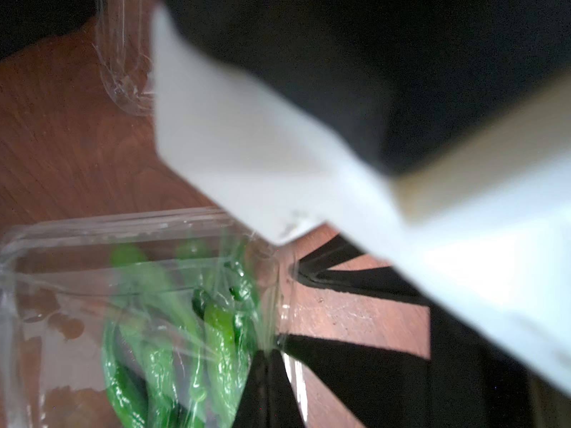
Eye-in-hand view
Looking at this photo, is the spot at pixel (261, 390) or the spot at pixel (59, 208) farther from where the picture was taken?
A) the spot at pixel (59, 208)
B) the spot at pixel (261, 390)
A
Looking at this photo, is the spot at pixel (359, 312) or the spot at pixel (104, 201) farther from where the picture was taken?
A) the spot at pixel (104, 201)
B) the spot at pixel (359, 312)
B
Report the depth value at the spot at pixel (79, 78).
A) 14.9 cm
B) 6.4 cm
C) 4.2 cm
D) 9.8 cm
A
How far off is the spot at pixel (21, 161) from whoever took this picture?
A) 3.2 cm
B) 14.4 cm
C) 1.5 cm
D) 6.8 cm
B
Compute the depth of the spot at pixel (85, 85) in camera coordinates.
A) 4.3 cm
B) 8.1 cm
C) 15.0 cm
C
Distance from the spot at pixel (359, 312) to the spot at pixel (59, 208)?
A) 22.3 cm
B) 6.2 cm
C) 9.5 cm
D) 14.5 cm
A
